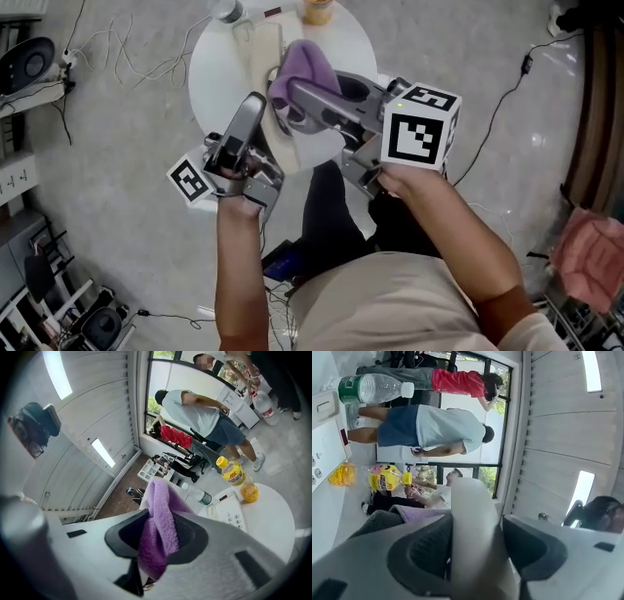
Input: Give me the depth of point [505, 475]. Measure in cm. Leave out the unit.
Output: 274
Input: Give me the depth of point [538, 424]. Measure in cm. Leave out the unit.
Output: 192
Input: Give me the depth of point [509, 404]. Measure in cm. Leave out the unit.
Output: 234
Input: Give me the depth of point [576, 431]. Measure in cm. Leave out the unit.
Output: 121
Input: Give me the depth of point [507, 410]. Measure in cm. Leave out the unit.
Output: 242
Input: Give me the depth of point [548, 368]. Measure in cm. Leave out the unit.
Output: 134
